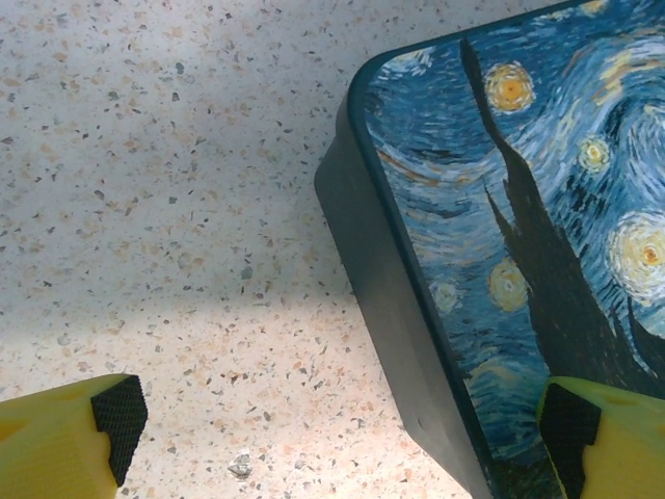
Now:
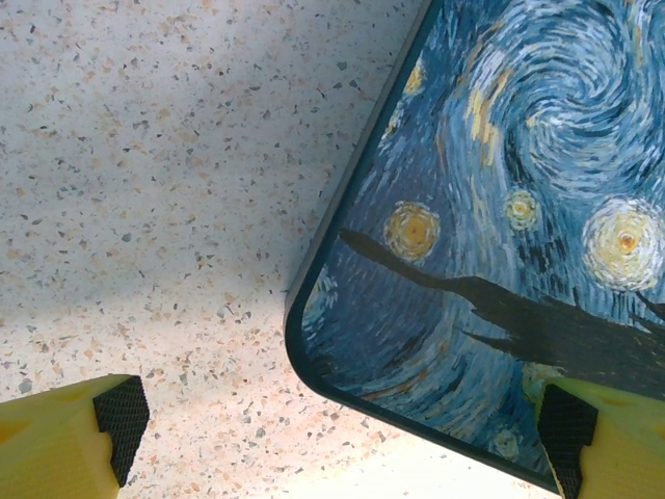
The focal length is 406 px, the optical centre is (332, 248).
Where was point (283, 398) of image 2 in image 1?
hidden
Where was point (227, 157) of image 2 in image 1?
hidden
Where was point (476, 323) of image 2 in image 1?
moved
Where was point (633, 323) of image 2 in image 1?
moved
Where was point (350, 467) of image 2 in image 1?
hidden
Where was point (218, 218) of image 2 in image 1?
hidden
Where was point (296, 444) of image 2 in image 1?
hidden
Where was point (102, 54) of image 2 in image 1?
[370, 5]
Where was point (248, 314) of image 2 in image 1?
hidden
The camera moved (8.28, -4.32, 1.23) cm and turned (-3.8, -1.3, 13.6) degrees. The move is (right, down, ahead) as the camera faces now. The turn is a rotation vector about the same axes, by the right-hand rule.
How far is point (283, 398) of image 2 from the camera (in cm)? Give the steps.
Same point in image 1: hidden, so can't triangulate
Depth ≈ 15.6 cm
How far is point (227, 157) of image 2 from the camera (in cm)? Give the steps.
Same point in image 1: hidden, so can't triangulate
Depth ≈ 15.9 cm
